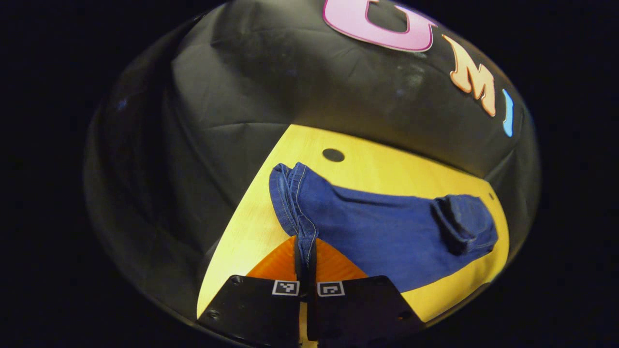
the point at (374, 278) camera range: 0.062 m
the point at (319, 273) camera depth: 0.078 m
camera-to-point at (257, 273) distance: 0.074 m
